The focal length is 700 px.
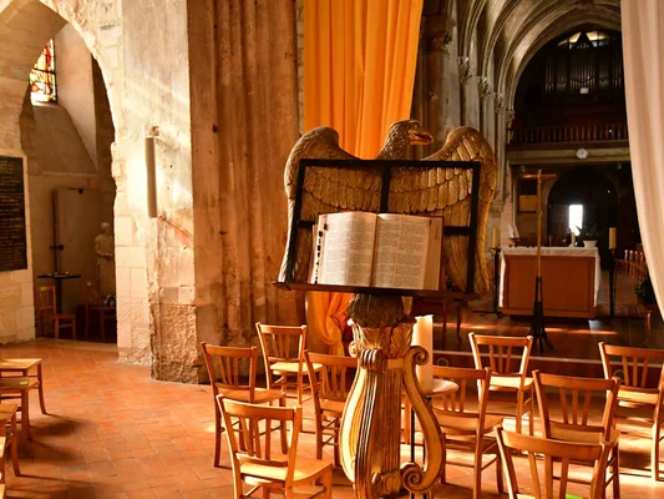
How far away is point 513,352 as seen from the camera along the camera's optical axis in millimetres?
6914

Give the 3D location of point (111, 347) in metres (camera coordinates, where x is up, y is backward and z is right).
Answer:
(-1.12, -7.95, -2.52)

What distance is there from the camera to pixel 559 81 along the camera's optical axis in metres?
21.4

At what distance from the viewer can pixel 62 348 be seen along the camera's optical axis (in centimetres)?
797

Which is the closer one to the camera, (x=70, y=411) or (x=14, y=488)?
(x=14, y=488)

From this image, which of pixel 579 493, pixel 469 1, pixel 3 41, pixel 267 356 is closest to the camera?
pixel 579 493

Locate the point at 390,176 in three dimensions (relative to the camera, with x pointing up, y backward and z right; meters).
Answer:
(0.27, -2.63, 0.22)

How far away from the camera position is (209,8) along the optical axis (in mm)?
6300

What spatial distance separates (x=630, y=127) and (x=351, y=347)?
3.68m

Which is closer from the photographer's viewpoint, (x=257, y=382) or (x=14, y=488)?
(x=14, y=488)

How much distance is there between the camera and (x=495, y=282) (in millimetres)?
9972

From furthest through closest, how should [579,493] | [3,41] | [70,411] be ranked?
[3,41] → [70,411] → [579,493]

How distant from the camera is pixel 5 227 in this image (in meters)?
8.41

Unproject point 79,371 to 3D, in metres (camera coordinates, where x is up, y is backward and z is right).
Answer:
(-1.19, -6.81, -2.48)

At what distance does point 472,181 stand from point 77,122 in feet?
33.2

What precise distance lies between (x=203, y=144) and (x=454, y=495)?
3850 mm

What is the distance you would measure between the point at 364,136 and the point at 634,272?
6027mm

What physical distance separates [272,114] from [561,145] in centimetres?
1391

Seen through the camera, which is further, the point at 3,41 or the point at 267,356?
the point at 3,41

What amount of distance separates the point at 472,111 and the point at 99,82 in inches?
285

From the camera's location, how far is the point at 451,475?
159 inches

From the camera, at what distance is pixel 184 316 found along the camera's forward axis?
20.6ft

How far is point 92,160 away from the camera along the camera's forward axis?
11420 millimetres
